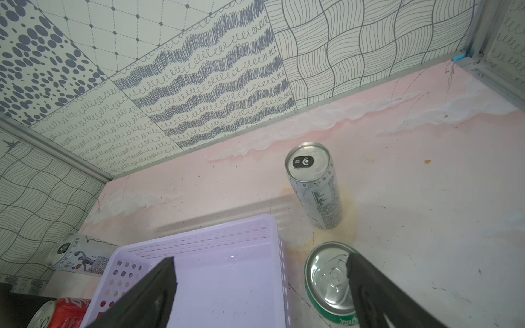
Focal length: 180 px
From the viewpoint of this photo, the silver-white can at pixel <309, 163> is 215 mm away.
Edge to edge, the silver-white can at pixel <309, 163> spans 49 mm.
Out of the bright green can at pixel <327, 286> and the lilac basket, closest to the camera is the bright green can.
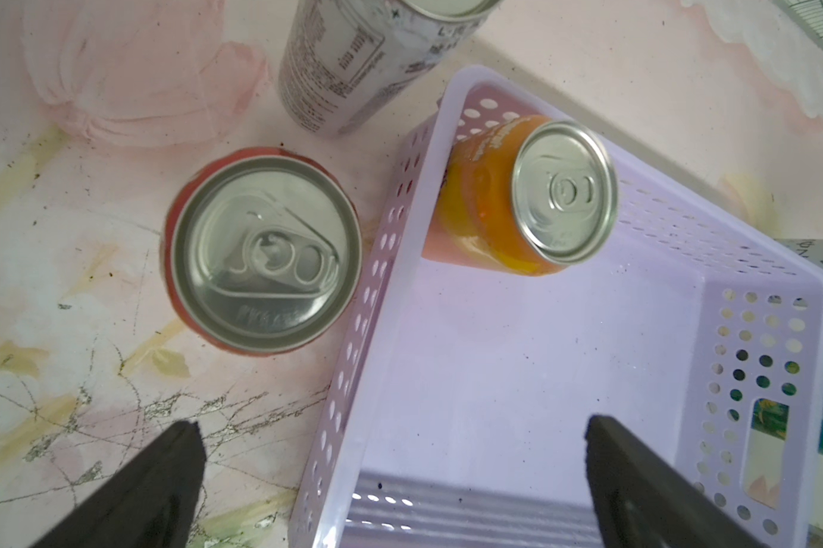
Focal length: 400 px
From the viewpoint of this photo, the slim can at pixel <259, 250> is 119 mm away.
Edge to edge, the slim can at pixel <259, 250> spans 58 mm.
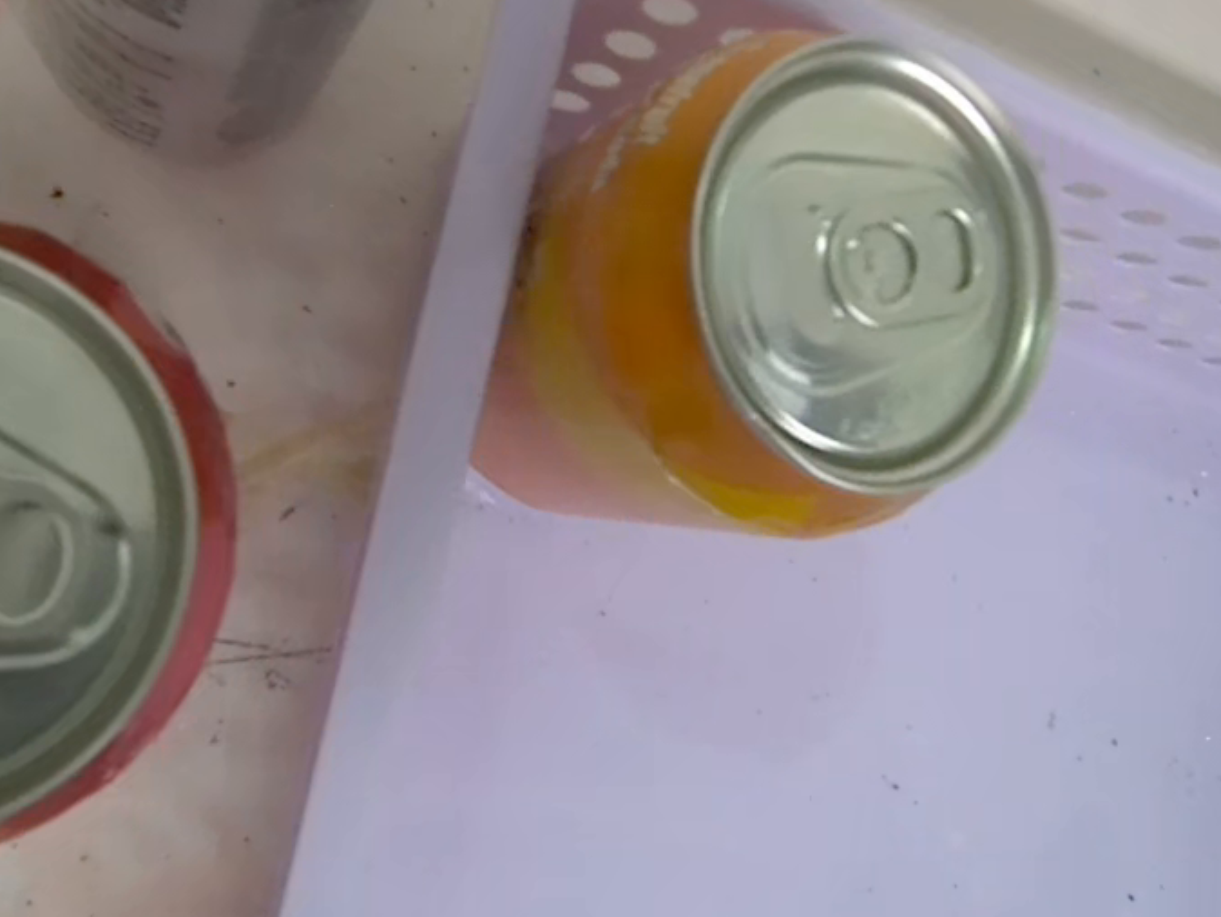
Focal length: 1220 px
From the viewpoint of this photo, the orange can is 151 mm away.
